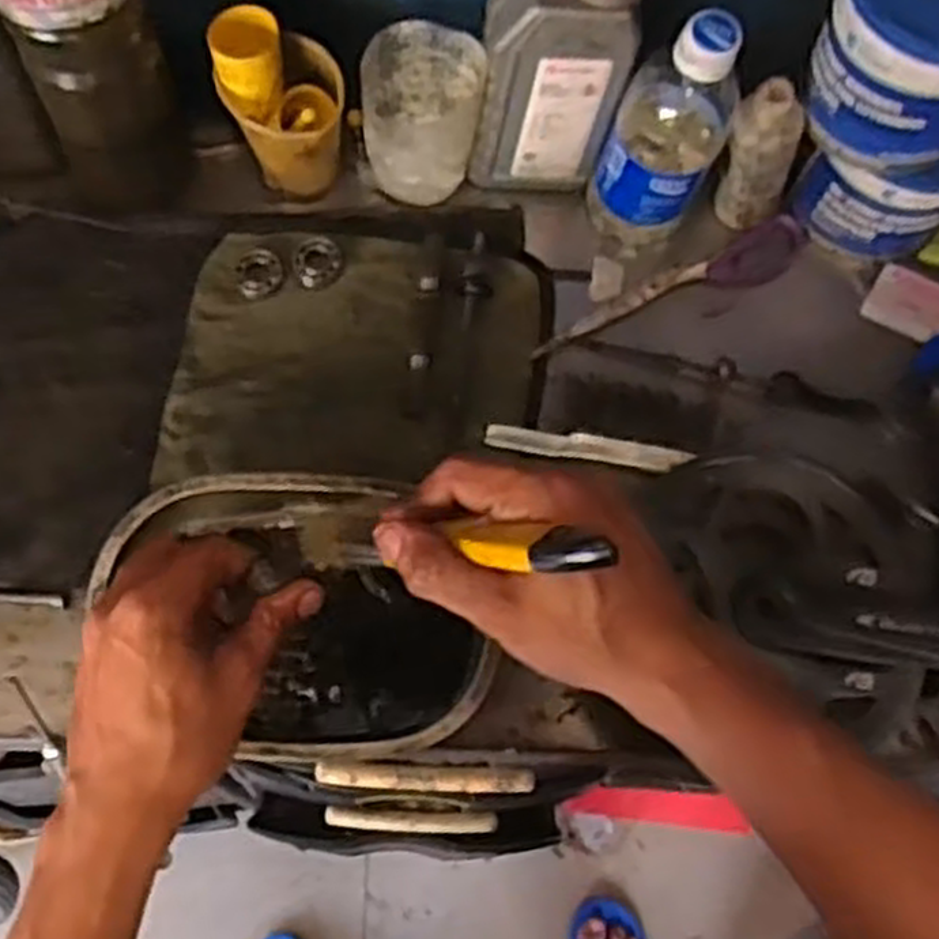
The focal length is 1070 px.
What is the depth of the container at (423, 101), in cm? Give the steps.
Edges: (423, 20), (423, 208)
Physical size: about 11.5 cm
Size in pixels = 208 - 20 = 188 px
Distance from the camera = focal length * physical size / size in pixels = 1070 * 11.5 / 188 = 65.5 cm
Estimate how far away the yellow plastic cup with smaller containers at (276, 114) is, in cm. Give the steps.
Edges: (226, 8), (328, 192)
Physical size: about 12.7 cm
Size in pixels = sqrt((328 - 226)^2 + (192 - 8)^2) = 210 px
Distance from the camera = focal length * physical size / size in pixels = 1070 * 12.7 / 210 = 64.7 cm
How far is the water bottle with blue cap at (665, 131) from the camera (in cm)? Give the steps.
Edges: (728, 11), (613, 242)
Physical size: about 15.1 cm
Size in pixels = sqrt((728 - 613)^2 + (242 - 11)^2) = 258 px
Distance from the camera = focal length * physical size / size in pixels = 1070 * 15.1 / 258 = 62.6 cm
